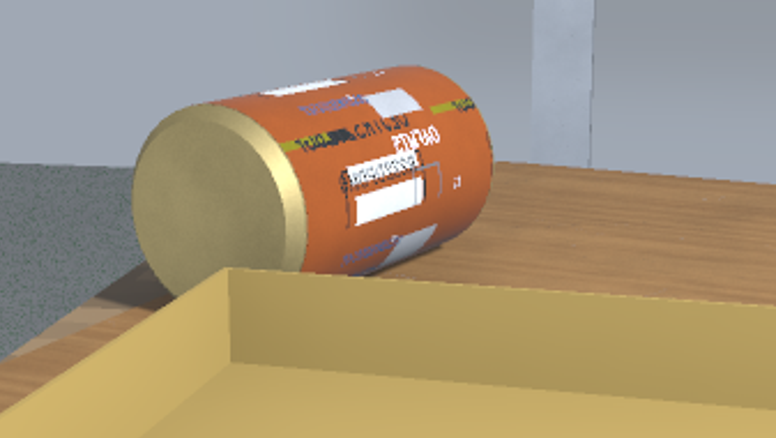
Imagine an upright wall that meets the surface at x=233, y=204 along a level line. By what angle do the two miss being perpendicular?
90 degrees

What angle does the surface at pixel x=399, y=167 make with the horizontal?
74 degrees

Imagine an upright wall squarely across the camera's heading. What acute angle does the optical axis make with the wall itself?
77 degrees

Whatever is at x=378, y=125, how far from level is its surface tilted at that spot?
48 degrees

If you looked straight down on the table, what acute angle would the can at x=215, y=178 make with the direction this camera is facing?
32 degrees

